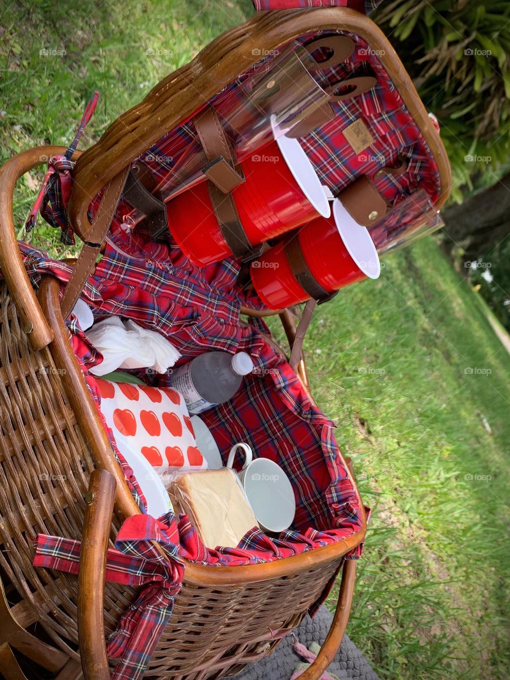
farther of the plastic bottle at <211, 379> and the red plastic cup at <255, 202>:
the plastic bottle
the white ceramic mug at <266, 490> depth:
0.812 m
3D distance between the plastic bottle at <211, 379> and the red plastic cup at <255, 202>:
0.247 m
range to the spot at pixel <163, 379>:
0.835 m
depth reading for the spot at pixel <159, 447>:
0.739 m
the spot at pixel <290, 428> vs the spot at pixel <79, 94> nearer:
the spot at pixel <290, 428>
